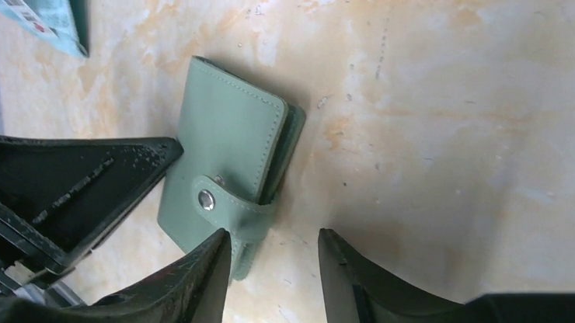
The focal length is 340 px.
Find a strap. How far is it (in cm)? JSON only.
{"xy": [245, 217], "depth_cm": 15.2}
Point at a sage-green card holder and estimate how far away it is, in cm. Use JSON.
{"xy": [240, 126], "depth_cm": 15.5}
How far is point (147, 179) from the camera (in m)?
0.184
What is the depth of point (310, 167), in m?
0.154
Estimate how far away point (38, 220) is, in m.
0.155
